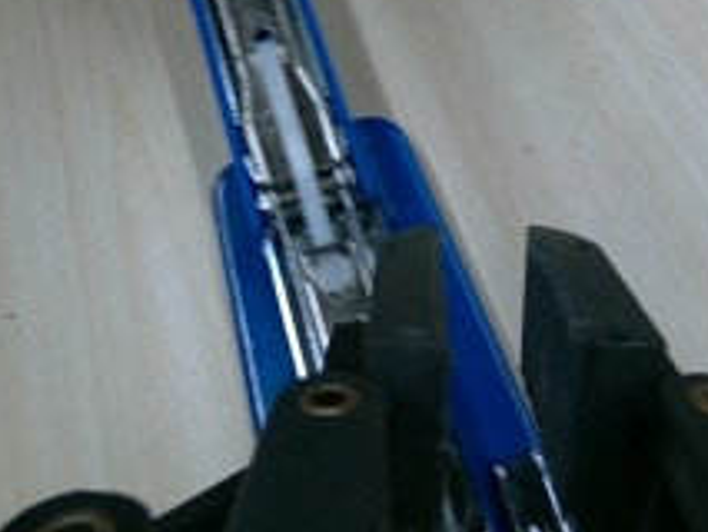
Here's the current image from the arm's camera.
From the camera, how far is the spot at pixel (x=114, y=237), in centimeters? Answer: 18.4 cm
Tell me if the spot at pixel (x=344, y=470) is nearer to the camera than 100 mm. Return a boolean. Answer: true
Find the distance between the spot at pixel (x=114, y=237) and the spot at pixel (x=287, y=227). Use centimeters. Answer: 5.7 cm
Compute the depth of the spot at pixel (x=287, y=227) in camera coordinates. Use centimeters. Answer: 15.0 cm
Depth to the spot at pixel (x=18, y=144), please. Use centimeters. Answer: 19.8 cm
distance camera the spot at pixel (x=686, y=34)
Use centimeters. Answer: 17.8 cm
